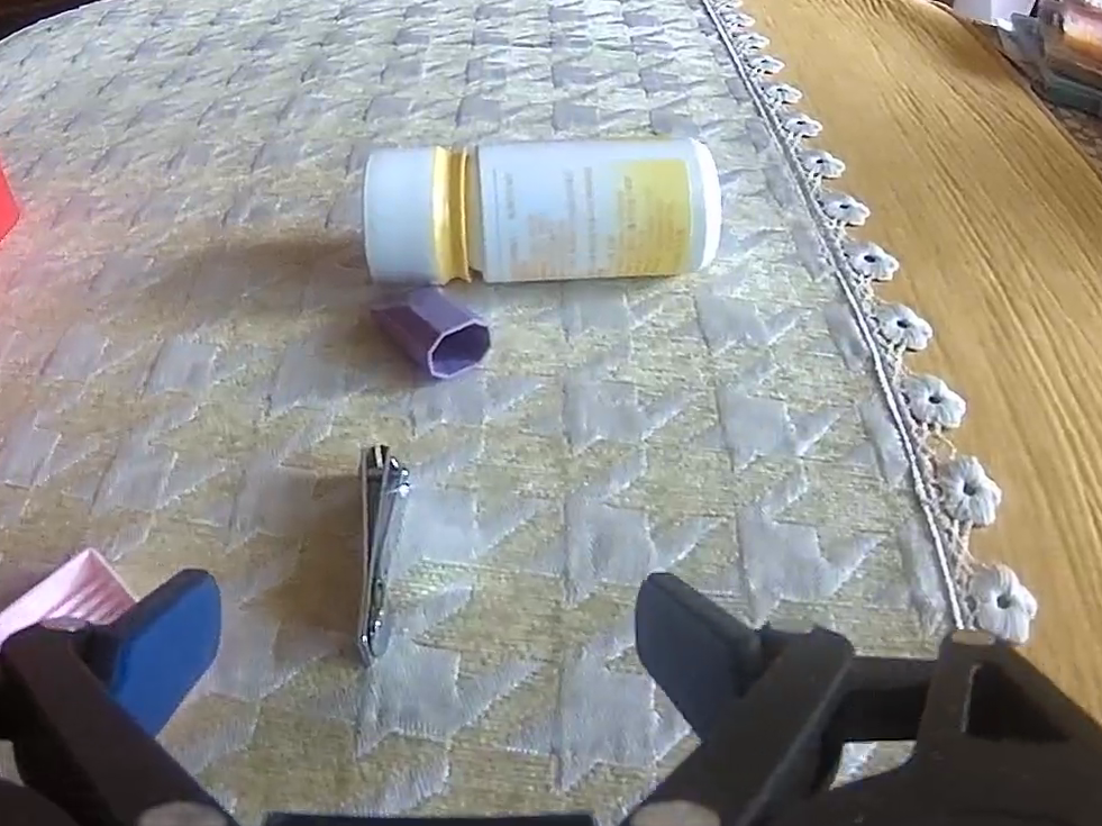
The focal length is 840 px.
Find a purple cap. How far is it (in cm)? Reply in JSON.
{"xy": [434, 334], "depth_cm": 23.5}
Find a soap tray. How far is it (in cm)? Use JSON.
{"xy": [63, 600], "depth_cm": 19.4}
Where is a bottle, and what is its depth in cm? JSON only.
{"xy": [546, 210], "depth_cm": 24.4}
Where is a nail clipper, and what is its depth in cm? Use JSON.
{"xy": [380, 550], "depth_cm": 19.5}
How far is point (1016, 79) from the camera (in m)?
0.381
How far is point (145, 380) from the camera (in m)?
0.258
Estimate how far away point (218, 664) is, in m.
0.185
